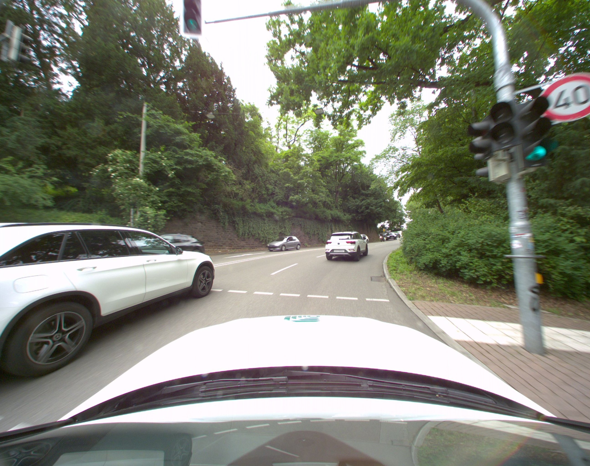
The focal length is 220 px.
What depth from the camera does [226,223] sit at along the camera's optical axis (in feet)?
65.2

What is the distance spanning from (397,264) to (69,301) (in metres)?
9.04

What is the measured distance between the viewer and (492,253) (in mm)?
5702

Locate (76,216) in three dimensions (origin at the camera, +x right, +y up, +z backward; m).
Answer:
(-13.54, 0.90, -13.40)

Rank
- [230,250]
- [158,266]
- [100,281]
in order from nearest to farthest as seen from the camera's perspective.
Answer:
[100,281] < [158,266] < [230,250]

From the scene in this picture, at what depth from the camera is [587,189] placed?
6.15 m

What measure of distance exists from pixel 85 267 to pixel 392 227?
8108 centimetres

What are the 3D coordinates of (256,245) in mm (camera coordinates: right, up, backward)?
(-4439, -1453, -22997)

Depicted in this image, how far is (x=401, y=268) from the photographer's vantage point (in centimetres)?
775

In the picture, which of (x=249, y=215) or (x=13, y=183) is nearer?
(x=13, y=183)

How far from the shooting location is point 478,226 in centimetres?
664

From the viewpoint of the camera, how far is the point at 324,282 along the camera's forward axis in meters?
6.88

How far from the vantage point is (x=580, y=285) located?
18.1ft

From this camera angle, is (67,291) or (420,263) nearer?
(67,291)

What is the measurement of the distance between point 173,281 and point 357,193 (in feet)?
131

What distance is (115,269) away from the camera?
3.14m

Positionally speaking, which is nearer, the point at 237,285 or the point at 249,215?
the point at 237,285

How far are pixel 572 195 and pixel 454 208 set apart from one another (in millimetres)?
2656

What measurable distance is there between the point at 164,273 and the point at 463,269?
7.13m

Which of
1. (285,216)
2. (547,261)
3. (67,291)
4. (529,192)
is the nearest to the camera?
(67,291)

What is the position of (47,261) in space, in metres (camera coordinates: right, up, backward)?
(-2.77, -0.32, -2.44)

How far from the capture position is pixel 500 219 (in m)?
6.79

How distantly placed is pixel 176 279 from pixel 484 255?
7.43 metres
